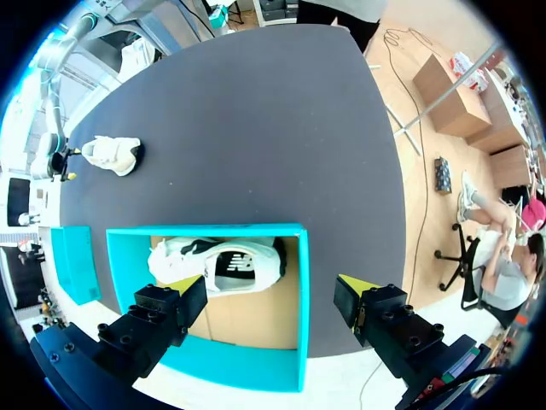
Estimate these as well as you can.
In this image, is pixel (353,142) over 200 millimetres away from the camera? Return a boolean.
True
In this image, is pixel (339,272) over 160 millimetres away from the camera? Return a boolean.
True
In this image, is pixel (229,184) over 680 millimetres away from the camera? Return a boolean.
False
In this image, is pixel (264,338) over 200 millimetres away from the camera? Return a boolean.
True
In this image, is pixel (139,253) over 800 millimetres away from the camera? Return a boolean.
False
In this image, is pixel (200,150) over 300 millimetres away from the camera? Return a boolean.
True
